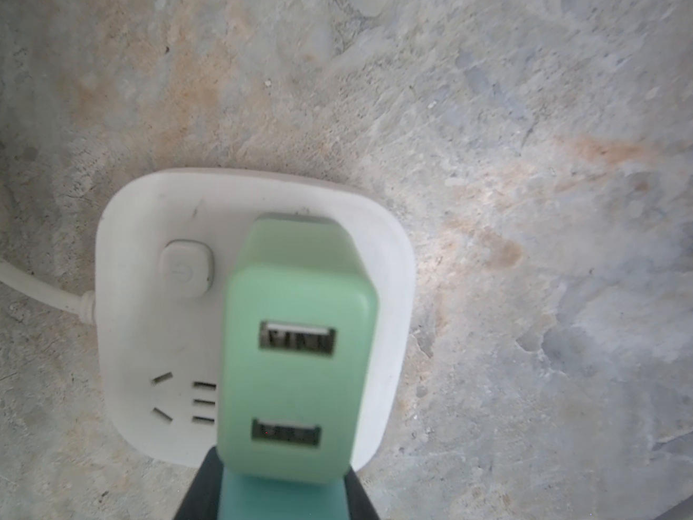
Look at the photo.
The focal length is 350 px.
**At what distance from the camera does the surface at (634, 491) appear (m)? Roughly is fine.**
About 0.18 meters.

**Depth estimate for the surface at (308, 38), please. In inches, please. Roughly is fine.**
Around 4 inches.

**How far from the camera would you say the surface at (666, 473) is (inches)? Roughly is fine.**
Estimated at 7 inches.

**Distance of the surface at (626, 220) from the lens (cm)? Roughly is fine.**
Roughly 15 centimeters.

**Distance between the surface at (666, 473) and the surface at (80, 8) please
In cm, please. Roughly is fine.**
Around 28 centimeters.

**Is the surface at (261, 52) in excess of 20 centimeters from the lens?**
no

